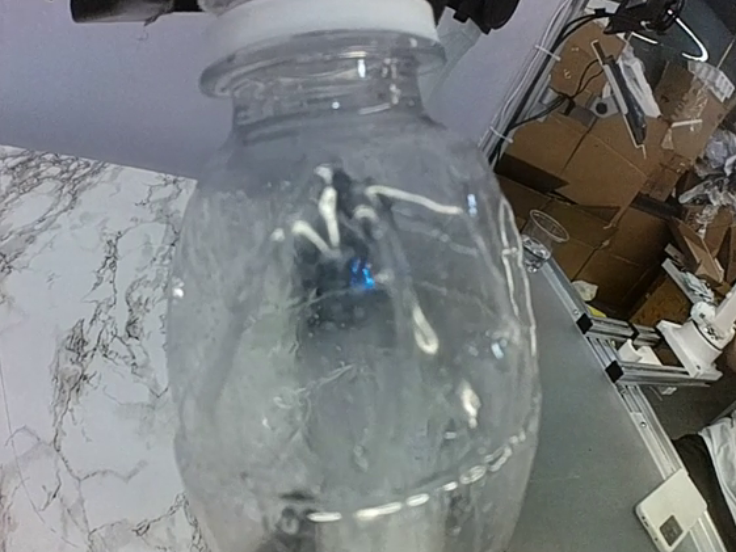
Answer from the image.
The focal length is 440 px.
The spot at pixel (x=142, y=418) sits 30.8 cm from the camera.
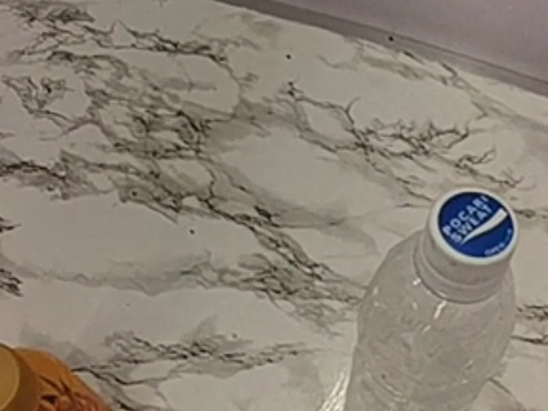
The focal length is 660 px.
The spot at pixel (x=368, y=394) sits 30.1 cm from the camera.
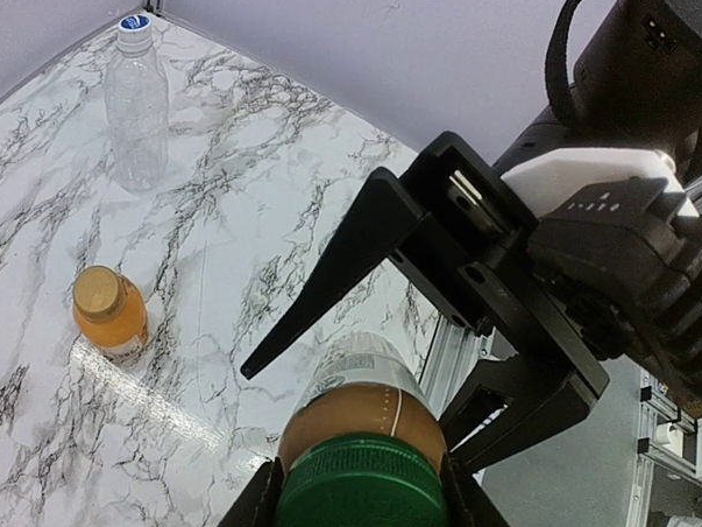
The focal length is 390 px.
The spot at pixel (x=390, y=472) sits 7.0 cm from the camera.
